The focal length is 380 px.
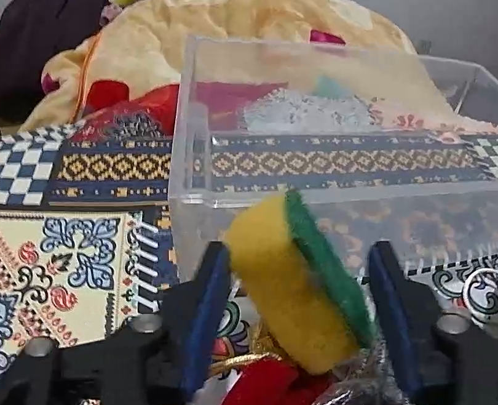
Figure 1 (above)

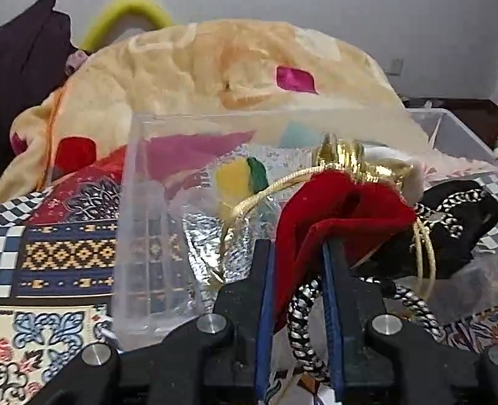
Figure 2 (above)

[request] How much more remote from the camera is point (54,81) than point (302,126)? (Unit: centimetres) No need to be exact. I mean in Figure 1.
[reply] 25 centimeters
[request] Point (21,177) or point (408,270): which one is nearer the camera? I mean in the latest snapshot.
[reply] Point (408,270)
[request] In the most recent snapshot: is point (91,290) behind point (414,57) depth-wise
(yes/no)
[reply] No
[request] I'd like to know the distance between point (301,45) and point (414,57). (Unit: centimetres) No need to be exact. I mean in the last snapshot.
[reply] 130 centimeters
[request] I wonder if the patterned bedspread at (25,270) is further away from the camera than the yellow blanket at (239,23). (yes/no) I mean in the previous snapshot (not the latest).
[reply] No
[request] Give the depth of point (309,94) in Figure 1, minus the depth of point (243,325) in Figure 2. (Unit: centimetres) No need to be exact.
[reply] 20 centimeters
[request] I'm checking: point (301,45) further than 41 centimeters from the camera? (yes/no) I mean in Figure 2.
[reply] Yes
